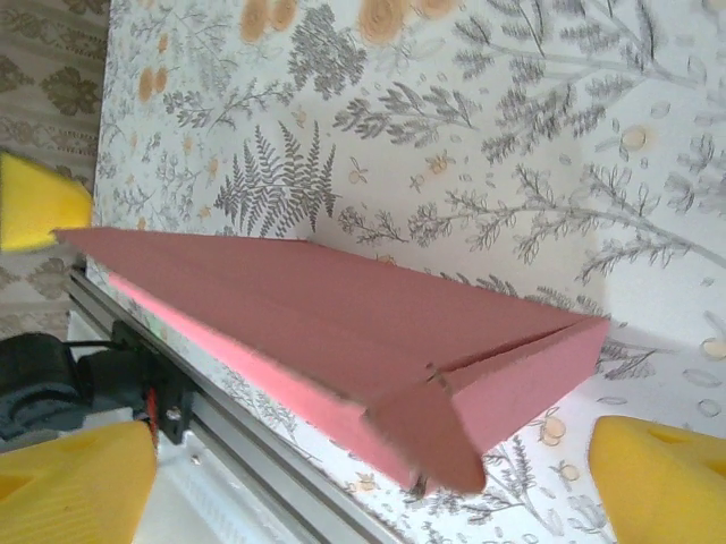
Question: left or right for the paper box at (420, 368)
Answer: right

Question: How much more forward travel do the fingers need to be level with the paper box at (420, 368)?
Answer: 1.0 cm

